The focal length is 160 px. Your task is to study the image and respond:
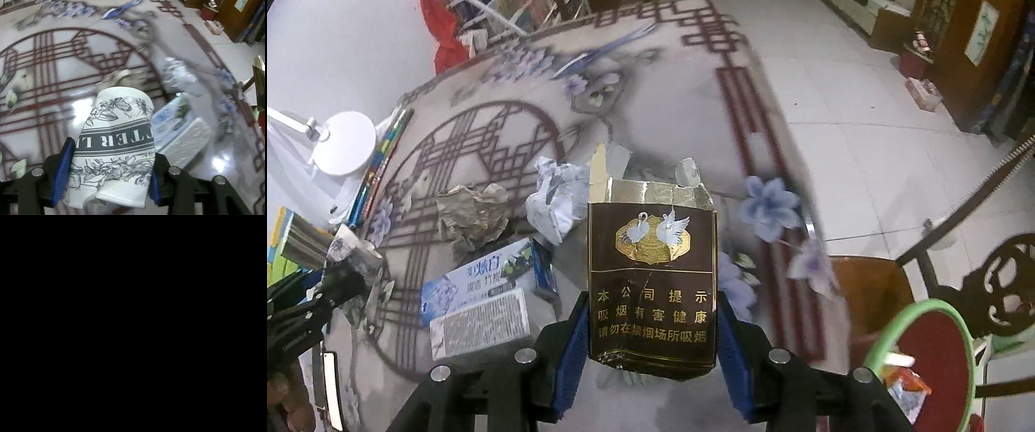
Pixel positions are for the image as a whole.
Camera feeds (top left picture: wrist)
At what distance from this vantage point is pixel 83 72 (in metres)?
0.291

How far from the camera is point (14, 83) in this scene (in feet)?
0.823

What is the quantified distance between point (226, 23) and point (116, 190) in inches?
103.36

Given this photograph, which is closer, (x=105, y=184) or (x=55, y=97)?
(x=105, y=184)

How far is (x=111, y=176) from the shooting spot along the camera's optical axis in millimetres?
82

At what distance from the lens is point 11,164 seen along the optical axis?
191 mm

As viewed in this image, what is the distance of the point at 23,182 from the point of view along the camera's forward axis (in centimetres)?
5.7

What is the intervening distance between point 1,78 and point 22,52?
3.10 inches

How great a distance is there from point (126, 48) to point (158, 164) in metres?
0.301

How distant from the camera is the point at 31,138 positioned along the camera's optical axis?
0.217m

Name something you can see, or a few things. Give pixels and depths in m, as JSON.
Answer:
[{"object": "crushed paper cup", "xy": [115, 142], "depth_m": 0.093}]

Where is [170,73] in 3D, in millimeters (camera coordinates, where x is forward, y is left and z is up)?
(271, -68, 58)

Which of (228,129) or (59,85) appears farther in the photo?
(228,129)

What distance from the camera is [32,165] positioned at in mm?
200

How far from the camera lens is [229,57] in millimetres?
1691

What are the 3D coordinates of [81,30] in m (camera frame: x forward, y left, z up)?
(0.345, 0.120, 0.189)

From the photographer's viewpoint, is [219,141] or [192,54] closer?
[219,141]

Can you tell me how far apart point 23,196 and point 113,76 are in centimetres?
19.9
